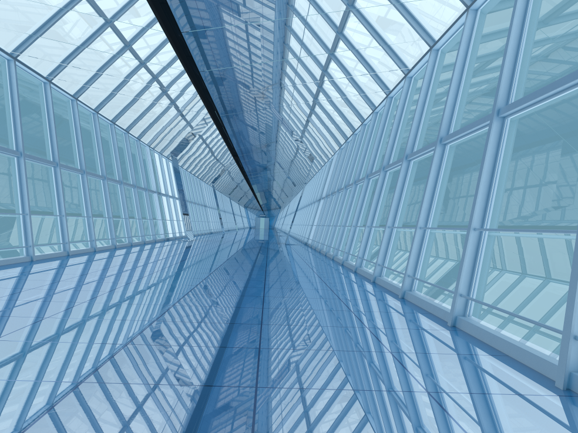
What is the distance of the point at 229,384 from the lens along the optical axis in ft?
11.1

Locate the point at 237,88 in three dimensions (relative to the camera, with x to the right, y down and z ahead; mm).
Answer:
(-1125, -2663, 10435)

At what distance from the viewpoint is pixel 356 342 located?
15.2 feet

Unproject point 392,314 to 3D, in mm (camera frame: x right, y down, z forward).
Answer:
(1152, 1034, 6140)

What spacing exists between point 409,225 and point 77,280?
654 inches

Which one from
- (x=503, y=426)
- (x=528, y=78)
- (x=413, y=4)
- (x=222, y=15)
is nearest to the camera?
(x=503, y=426)

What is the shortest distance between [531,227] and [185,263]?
1069 inches

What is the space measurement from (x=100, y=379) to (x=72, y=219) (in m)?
29.0

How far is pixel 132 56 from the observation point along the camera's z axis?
8644 mm

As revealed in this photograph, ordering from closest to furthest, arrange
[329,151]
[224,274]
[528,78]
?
1. [224,274]
2. [329,151]
3. [528,78]

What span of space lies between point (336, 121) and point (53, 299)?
11.7 m

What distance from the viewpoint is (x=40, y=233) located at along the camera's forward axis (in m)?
30.2

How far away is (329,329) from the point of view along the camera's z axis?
5.14 m

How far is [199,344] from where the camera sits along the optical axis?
4.36 m

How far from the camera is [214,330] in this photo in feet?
16.0

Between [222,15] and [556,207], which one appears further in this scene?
[556,207]

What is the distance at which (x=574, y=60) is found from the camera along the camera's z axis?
39165 mm

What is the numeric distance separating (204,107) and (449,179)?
1833cm

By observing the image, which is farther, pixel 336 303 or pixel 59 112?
pixel 59 112

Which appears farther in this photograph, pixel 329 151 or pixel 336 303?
pixel 329 151

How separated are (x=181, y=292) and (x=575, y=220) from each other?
35.5m

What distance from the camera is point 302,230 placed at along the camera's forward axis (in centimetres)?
2603

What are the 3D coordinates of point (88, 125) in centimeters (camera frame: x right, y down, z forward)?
(-1375, -601, 3379)
